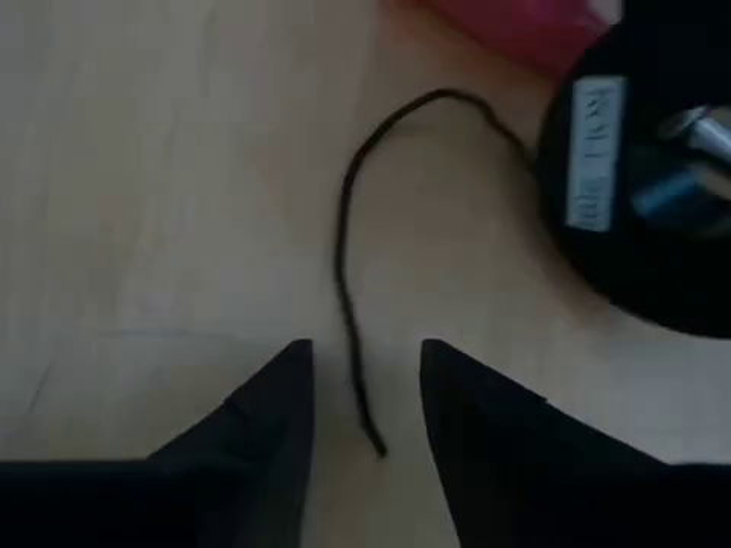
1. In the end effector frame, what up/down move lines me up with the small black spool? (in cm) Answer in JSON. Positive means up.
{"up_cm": 6.2}
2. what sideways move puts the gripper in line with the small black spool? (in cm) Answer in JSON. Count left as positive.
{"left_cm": -6.2}
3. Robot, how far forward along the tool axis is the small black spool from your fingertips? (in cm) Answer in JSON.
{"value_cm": 0.7}
